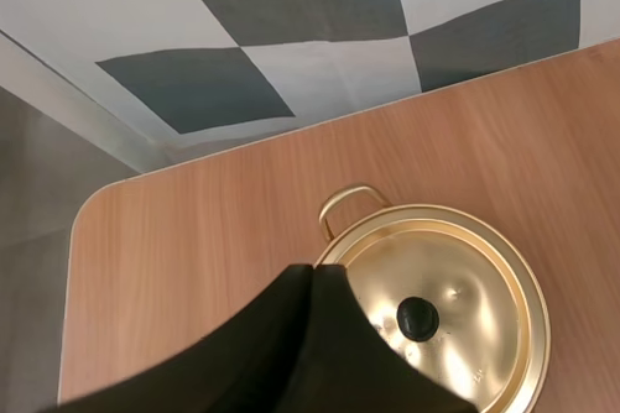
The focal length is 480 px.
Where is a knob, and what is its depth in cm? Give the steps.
Position in the image: (418, 319)
Endpoints: (417, 297), (417, 341)
Apparent size = 341 − 297 = 44 px
Physical size ≈ 2.7 cm
Distance = focal length × physical size / apparent size = 480 × 2.7 / 44 = 29.5 cm
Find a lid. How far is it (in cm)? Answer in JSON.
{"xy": [477, 303], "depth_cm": 32.5}
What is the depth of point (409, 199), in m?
0.44
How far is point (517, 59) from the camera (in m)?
0.47
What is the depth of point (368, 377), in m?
0.06
